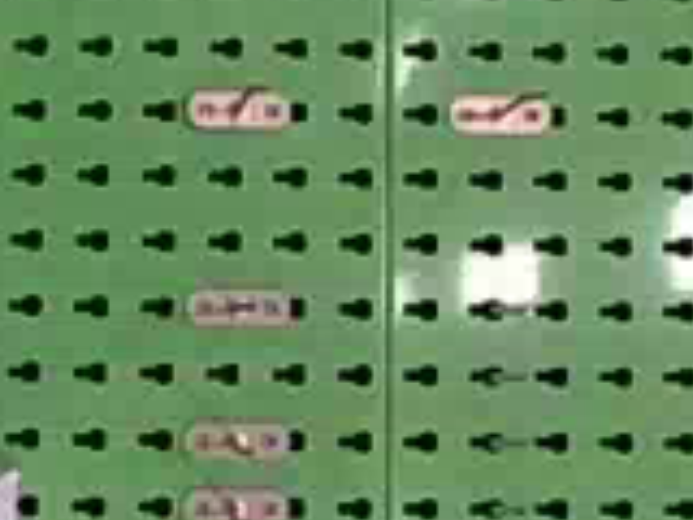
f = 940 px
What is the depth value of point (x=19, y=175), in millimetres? The range from the camera to point (x=19, y=175) is 710 millimeters.
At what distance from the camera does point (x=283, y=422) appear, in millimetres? The z-distance from the camera to point (x=283, y=422) is 706 millimeters.
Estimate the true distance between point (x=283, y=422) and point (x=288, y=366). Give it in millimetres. The estimated distance from point (x=288, y=366) to point (x=283, y=422) is 43 millimeters.
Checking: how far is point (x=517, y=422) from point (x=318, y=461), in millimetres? The actual distance between point (x=517, y=422) and point (x=318, y=461) is close to 154 millimeters.
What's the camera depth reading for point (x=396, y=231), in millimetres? Along the camera's viewing axis, point (x=396, y=231) is 729 millimeters out.
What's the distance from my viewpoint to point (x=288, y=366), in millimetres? The range from the camera to point (x=288, y=366) is 708 millimeters.
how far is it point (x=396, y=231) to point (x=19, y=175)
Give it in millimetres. Between point (x=396, y=231) and point (x=19, y=175), the distance is 297 millimeters.
